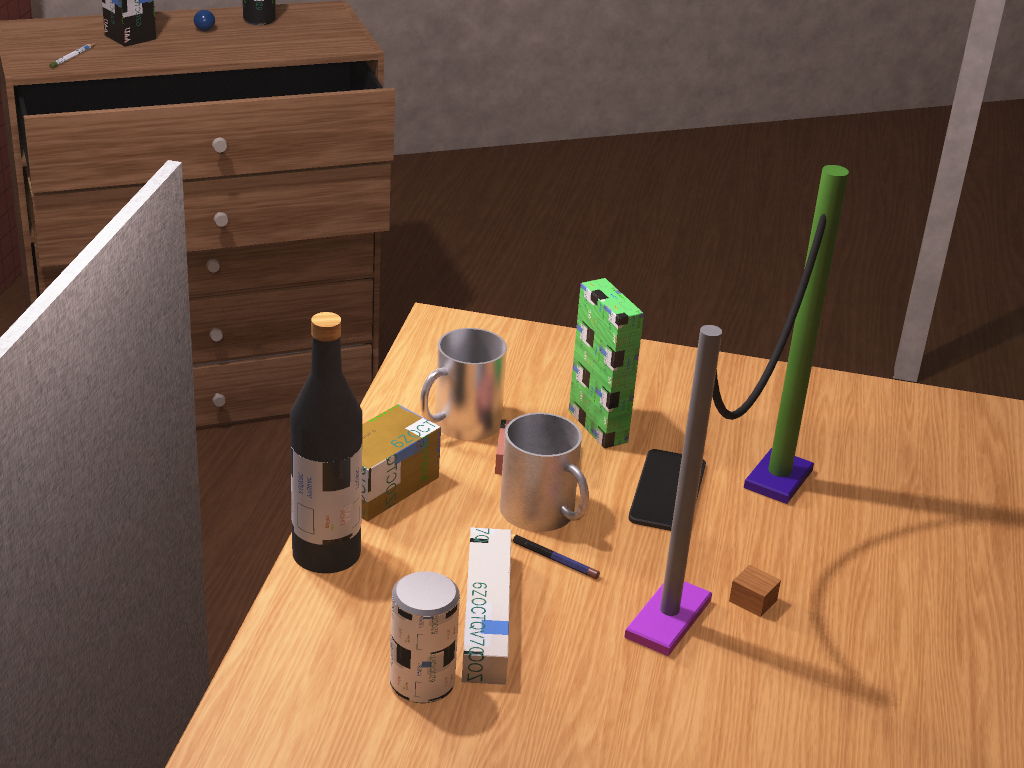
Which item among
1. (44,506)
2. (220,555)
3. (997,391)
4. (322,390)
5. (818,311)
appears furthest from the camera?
(997,391)

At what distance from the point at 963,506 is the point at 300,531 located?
0.80m

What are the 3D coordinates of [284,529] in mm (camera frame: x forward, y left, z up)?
(3274, 458, -293)

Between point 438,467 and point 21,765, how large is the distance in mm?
671

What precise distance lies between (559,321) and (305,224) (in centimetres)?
98.0

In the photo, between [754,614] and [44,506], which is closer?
[754,614]

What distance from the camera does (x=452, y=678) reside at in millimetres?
1626

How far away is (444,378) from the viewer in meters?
1.98

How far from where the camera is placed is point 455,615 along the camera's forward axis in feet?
5.18

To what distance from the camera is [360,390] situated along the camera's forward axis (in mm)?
3627

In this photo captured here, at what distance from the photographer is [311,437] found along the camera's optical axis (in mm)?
1686

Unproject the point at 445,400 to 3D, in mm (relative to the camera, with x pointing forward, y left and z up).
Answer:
(1994, 82, -20)

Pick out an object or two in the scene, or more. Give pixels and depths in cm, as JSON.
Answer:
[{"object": "can", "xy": [424, 636], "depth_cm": 156.9}, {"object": "phone", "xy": [658, 490], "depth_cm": 193.5}]

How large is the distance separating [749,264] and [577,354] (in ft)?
7.88

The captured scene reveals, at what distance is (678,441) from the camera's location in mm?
2038

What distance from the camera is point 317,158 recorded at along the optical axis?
313.5 centimetres

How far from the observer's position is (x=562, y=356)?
2.19 m

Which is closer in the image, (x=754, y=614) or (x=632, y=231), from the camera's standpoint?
(x=754, y=614)
